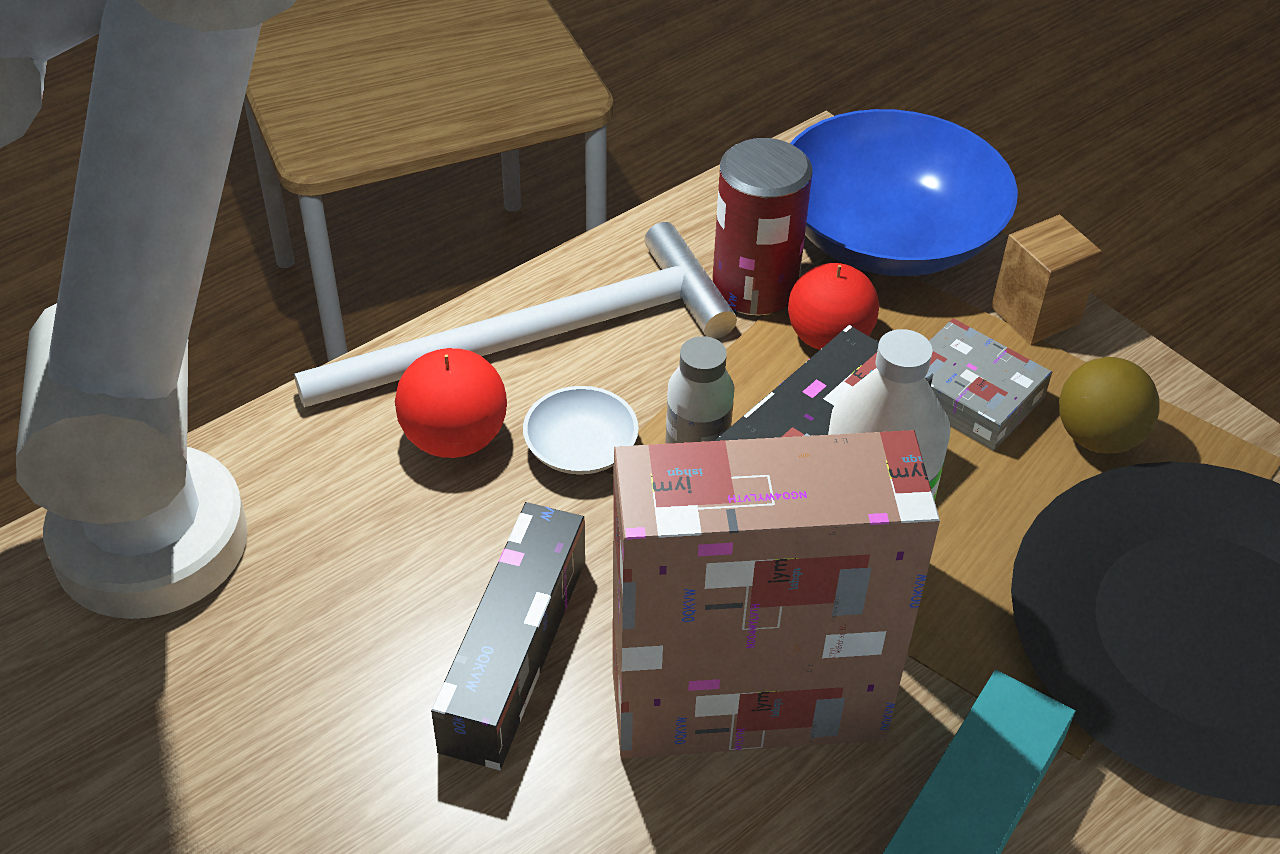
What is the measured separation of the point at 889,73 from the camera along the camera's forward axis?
9.455 feet

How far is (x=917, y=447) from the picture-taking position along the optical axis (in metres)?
0.83

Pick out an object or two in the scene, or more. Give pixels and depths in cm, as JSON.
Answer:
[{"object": "box", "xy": [765, 589], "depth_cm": 82.8}, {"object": "can", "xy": [760, 224], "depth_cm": 112.8}]

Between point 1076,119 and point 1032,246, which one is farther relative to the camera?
point 1076,119

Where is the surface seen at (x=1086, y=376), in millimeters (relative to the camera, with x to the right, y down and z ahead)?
(303, -34, 1077)

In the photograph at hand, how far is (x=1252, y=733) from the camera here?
3.124 ft

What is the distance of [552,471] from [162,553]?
0.26 meters

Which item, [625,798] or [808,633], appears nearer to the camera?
[808,633]

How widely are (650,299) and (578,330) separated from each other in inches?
2.31

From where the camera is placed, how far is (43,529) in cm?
101.0

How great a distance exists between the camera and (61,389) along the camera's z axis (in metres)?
0.89

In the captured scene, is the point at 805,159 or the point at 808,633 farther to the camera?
the point at 805,159

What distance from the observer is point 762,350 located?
1.17 meters

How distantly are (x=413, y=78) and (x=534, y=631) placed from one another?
50.59 inches

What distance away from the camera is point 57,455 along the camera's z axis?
896mm

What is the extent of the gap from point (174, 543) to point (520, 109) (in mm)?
1141

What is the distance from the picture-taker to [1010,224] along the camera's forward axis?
8.530 ft

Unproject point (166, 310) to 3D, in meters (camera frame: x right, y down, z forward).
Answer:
(-0.256, -0.063, 0.858)
